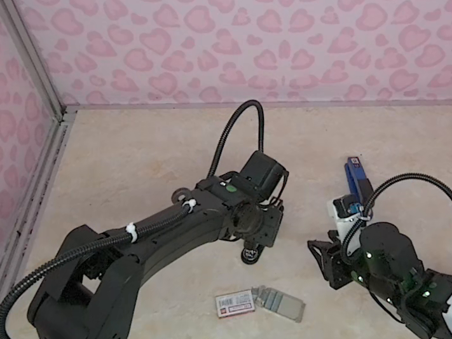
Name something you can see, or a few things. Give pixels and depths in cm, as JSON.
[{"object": "silver staple strips tray", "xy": [278, 302], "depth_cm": 90.0}]
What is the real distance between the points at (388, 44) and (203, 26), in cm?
43.9
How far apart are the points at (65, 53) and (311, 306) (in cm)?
79.8
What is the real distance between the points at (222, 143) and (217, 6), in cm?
44.5
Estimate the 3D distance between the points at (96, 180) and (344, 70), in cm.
64.9
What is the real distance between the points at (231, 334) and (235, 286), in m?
0.09
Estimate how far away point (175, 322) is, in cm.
87.9
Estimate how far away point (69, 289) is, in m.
0.50
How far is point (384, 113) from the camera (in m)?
1.23
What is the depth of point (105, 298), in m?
0.47
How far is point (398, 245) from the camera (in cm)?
63.7
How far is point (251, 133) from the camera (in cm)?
117.8
